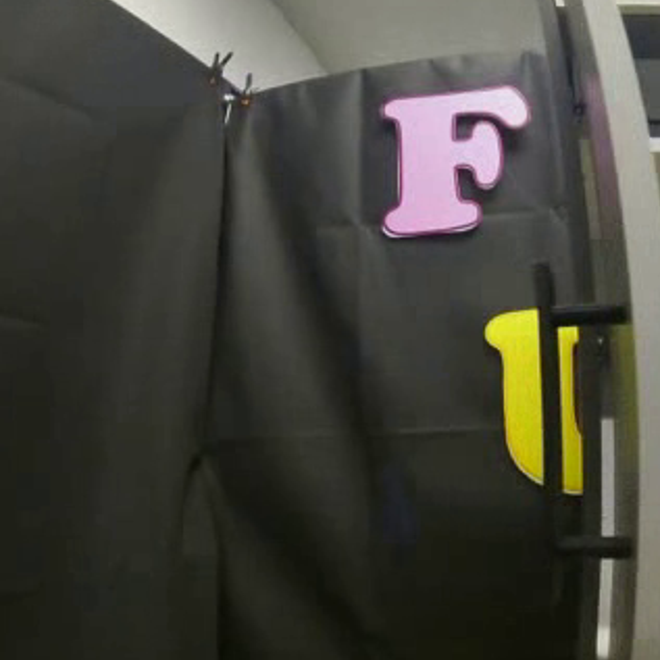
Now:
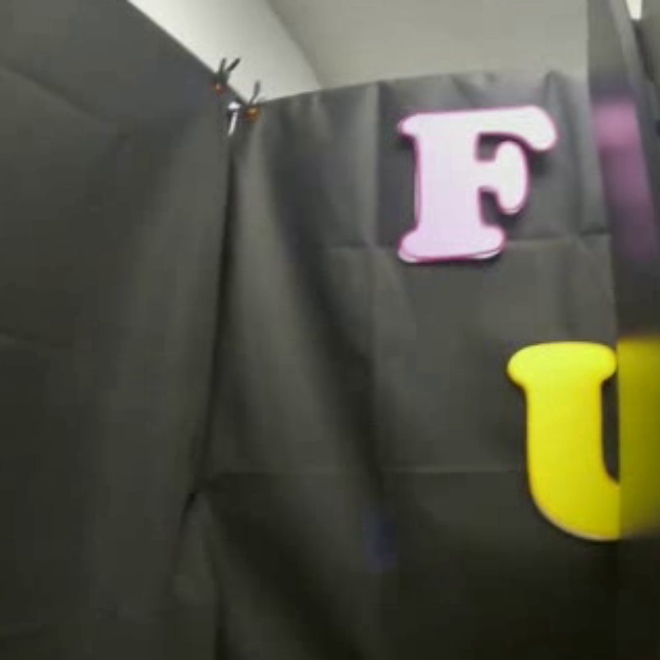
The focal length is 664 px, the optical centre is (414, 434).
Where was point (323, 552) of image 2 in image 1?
[317, 512]
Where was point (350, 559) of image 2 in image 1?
[342, 517]
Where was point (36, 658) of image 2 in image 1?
[50, 613]
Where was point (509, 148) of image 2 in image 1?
[484, 127]
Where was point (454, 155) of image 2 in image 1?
[433, 135]
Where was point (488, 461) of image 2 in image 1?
[467, 421]
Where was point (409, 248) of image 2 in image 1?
[391, 225]
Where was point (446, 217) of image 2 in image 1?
[425, 195]
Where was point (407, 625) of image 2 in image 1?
[395, 579]
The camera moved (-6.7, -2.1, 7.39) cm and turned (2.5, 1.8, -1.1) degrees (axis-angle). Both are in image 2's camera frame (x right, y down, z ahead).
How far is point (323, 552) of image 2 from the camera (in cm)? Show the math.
Match in image 1: (317, 512)
Lens distortion: too large to triangulate
Depth by eye ≈ 117.5 cm
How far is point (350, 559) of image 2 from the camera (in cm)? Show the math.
Match in image 1: (342, 517)
Lens distortion: too large to triangulate
Depth by eye ≈ 115.8 cm
